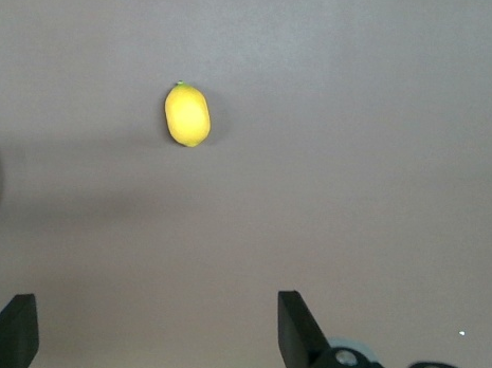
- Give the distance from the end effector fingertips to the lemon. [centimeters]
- 40.7 centimetres.
